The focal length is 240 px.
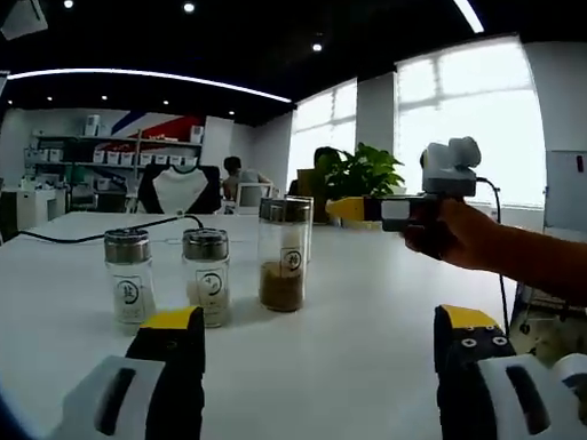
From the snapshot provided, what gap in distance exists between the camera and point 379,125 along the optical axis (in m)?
2.693

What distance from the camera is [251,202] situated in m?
2.775

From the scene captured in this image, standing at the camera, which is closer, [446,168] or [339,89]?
[446,168]

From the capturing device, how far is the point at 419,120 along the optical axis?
2283 mm

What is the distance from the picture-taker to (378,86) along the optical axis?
8.757 ft

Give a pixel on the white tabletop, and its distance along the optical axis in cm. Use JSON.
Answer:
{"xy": [325, 367], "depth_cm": 15.8}

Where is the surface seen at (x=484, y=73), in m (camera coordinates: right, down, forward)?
(1.908, -1.485, 1.513)

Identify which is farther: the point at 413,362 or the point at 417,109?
the point at 417,109

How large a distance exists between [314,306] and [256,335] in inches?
3.45

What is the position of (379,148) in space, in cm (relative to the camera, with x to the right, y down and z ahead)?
(104.3, -88.3, 272.1)

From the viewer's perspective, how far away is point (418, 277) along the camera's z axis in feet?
1.199

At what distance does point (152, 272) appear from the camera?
1.038 feet

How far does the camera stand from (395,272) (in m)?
0.396

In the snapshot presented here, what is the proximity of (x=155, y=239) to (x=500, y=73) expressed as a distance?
9.522 ft

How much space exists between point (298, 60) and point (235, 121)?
106.61 inches

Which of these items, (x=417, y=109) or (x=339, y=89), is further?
(x=339, y=89)

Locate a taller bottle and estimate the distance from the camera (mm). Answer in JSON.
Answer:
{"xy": [284, 255], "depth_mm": 242}

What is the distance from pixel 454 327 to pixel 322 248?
0.503 metres

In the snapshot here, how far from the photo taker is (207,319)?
0.201 meters
